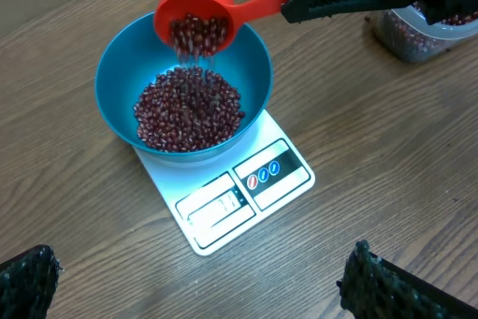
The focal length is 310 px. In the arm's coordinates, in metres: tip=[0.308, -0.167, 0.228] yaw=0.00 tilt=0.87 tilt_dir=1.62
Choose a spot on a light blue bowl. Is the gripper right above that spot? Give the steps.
Light blue bowl: at (115, 65)
Going straight down, the gripper lands at: (217, 281)
Offset right in the image ~ -0.101 m
Offset up in the image ~ 0.203 m
Image right, in the arm's axes = (cos(yaw), sin(yaw)) = (cos(0.00), sin(0.00)) = (1.000, 0.000)
Image up, in the arm's axes = (-sin(yaw), cos(yaw)) = (0.000, 1.000)
Move = offset right * image right + offset up * image up = -0.101 * (1.000, 0.000) + 0.203 * (0.000, 1.000) = (-0.101, 0.203) m
Target = tip + move = (0.308, -0.167) + (-0.101, 0.203) = (0.207, 0.036) m
Distance to move = sqrt((-0.101)**2 + 0.203**2) = 0.227 m
Lined up (within 0.02 m)? 0.227 >= 0.02, so no
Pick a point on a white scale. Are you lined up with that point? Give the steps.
White scale: at (232, 197)
Going straight down, the gripper lands at: (217, 281)
Offset right in the image ~ 0.017 m
Offset up in the image ~ 0.082 m
Image right, in the arm's axes = (cos(yaw), sin(yaw)) = (cos(0.00), sin(0.00)) = (1.000, 0.000)
Image up, in the arm's axes = (-sin(yaw), cos(yaw)) = (0.000, 1.000)
Move = offset right * image right + offset up * image up = 0.017 * (1.000, 0.000) + 0.082 * (0.000, 1.000) = (0.017, 0.082) m
Target = tip + move = (0.308, -0.167) + (0.017, 0.082) = (0.325, -0.085) m
Distance to move = sqrt(0.017**2 + 0.082**2) = 0.084 m
Lined up (within 0.02 m)? 0.084 >= 0.02, so no
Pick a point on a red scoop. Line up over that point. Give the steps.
Red scoop: at (195, 20)
Going straight down, the gripper lands at: (217, 281)
Offset right in the image ~ -0.011 m
Offset up in the image ~ 0.184 m
Image right, in the arm's axes = (cos(yaw), sin(yaw)) = (cos(0.00), sin(0.00)) = (1.000, 0.000)
Image up, in the arm's axes = (-sin(yaw), cos(yaw)) = (0.000, 1.000)
Move = offset right * image right + offset up * image up = -0.011 * (1.000, 0.000) + 0.184 * (0.000, 1.000) = (-0.011, 0.184) m
Target = tip + move = (0.308, -0.167) + (-0.011, 0.184) = (0.297, 0.017) m
Distance to move = sqrt((-0.011)**2 + 0.184**2) = 0.184 m
Already lined up (within 0.02 m)? 0.184 >= 0.02, so no
